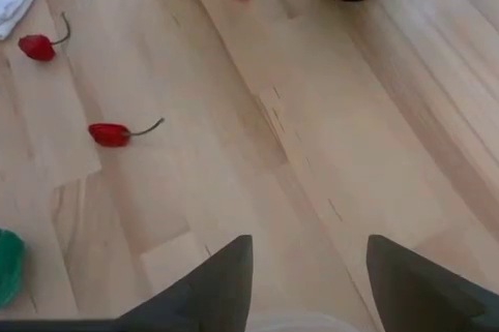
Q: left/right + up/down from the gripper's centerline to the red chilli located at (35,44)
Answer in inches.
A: Left 9.0 in / up 2.8 in
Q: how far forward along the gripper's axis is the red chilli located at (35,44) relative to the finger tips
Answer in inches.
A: 8.7 in
